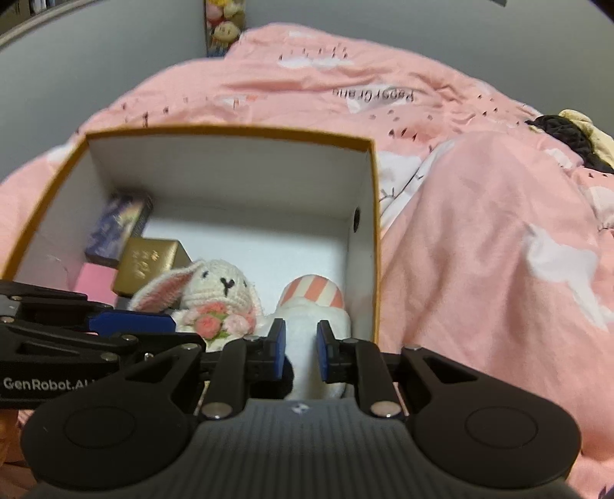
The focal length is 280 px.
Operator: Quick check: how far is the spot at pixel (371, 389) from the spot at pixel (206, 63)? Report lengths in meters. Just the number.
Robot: 0.776
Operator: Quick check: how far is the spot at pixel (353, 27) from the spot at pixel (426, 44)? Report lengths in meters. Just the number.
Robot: 0.455
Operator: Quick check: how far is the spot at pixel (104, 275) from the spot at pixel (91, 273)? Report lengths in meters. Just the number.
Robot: 0.020
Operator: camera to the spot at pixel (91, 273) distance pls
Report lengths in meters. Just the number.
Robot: 0.255
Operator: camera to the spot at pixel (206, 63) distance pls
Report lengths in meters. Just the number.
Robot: 0.576
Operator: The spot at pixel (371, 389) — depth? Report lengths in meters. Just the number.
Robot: 0.066
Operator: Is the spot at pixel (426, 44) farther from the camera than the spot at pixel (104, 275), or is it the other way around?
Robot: spot at pixel (426, 44)
